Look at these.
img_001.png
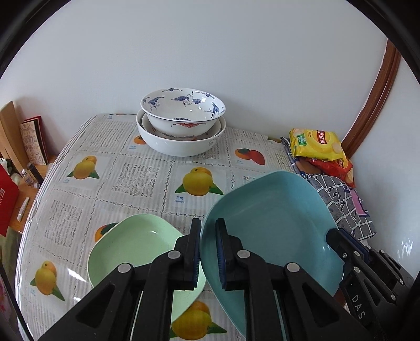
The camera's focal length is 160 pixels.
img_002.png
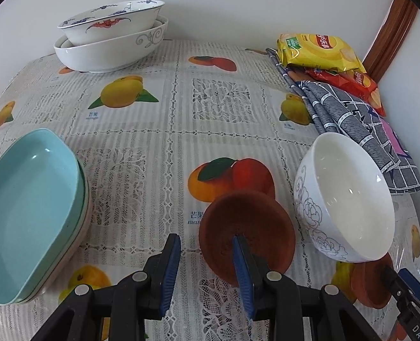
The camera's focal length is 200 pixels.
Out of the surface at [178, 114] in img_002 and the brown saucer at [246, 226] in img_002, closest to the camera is the brown saucer at [246, 226] in img_002.
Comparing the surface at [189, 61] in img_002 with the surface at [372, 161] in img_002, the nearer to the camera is the surface at [372, 161] in img_002.
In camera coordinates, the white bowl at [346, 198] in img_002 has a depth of 175 mm.
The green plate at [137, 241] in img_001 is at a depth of 206 mm.
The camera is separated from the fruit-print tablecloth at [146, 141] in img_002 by 189 mm.
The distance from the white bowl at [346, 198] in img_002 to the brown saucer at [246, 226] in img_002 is 127 mm.
